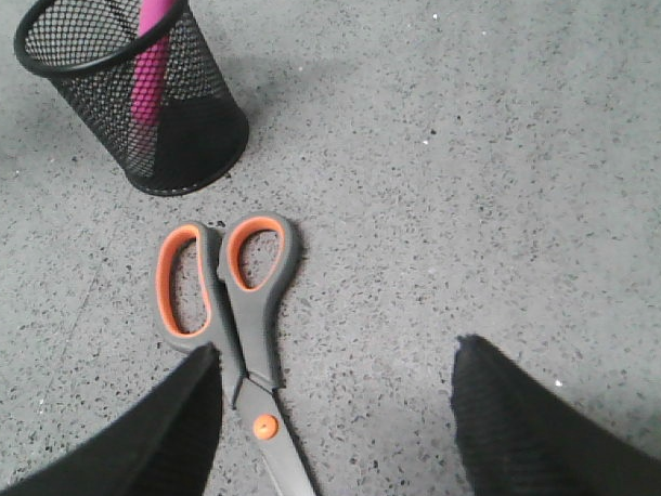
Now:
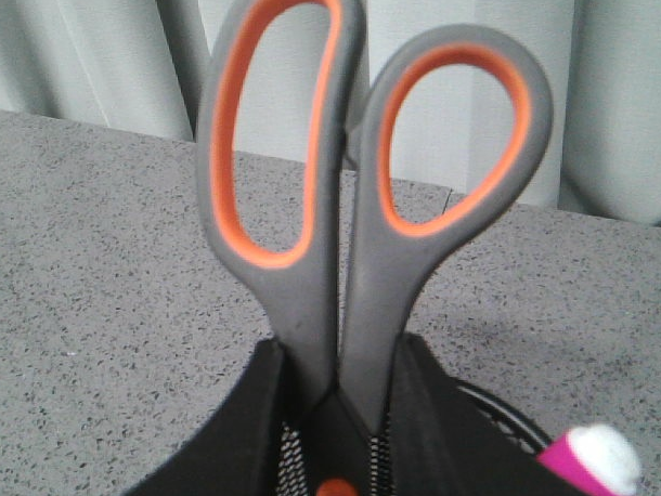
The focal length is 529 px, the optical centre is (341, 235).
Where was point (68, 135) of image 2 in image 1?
out of view
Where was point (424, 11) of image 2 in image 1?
out of view
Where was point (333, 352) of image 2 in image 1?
moved
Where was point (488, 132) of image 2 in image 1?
out of view
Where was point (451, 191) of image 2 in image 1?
out of view
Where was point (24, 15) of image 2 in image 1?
out of view
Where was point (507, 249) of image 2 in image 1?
out of view
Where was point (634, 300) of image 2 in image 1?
out of view
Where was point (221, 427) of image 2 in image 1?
on the gripper
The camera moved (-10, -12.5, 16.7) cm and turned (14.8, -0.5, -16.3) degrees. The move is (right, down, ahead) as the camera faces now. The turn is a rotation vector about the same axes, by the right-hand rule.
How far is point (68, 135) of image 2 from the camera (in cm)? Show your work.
In image 1: out of view, so can't triangulate
Depth ≈ 45.2 cm
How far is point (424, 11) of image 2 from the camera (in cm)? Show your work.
In image 1: out of view, so can't triangulate
Depth ≈ 31.3 cm
